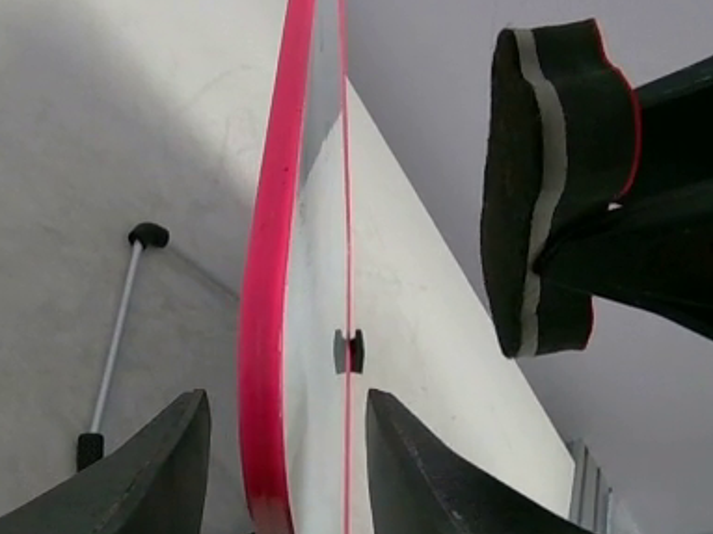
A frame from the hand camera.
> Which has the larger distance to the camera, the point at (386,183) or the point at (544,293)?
Of the point at (386,183) and the point at (544,293), the more distant from the viewpoint is the point at (386,183).
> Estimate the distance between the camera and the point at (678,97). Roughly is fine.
Measured from the camera, the point at (678,97) is 160 millimeters away.
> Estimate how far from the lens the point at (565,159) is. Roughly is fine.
The range from the camera to the point at (565,159) is 129 millimeters.
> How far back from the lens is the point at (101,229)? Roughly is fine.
Relative to the camera, the point at (101,229) sits at a depth of 361 millimeters.
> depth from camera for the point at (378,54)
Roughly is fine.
The estimated depth of the point at (378,54) from the camera is 831 millimeters.
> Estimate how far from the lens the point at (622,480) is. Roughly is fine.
In camera coordinates, the point at (622,480) has a depth of 879 millimeters.
